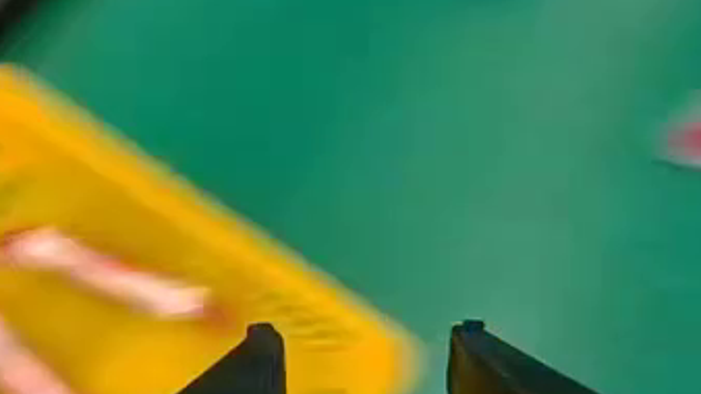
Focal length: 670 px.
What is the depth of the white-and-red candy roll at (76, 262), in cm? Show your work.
True span ≈ 7.3 cm
Endpoints: (5, 236), (206, 309)
Span in the image = √((206 - 5)² + (309 - 236)²) = 214 px
Depth = focal length · true span / span in the image = 670 · 7.3 / 214 = 22.9 cm
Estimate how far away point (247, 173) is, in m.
0.252
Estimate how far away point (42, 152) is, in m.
0.211
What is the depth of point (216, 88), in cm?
25.8
